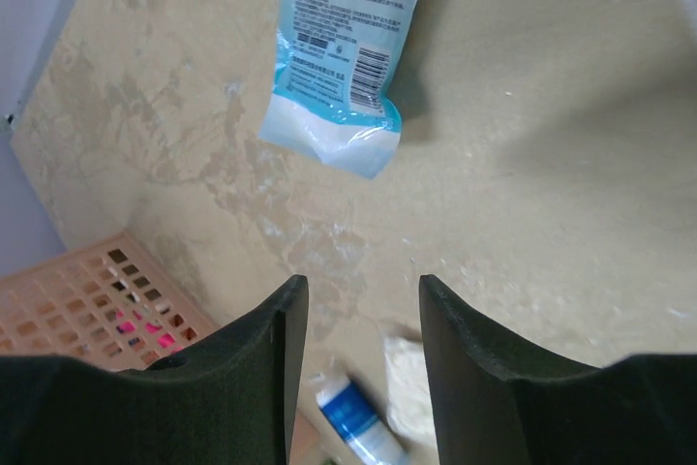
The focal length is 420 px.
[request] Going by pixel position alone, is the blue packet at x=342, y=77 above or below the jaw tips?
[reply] Above
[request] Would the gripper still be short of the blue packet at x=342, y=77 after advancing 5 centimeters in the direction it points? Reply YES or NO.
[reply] YES
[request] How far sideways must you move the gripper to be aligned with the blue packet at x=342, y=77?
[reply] Left 1.1 centimeters
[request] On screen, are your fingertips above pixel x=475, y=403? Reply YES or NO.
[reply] YES
